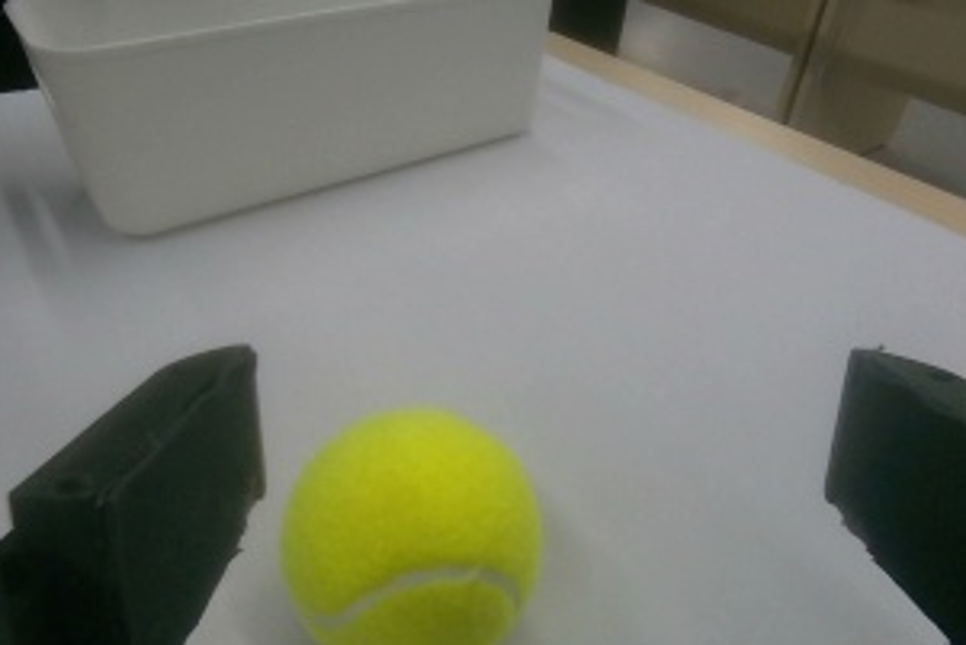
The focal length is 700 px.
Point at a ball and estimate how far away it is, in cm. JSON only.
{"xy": [412, 524], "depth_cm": 15.0}
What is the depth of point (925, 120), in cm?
225.3
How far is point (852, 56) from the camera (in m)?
1.601
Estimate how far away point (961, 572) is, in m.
0.074
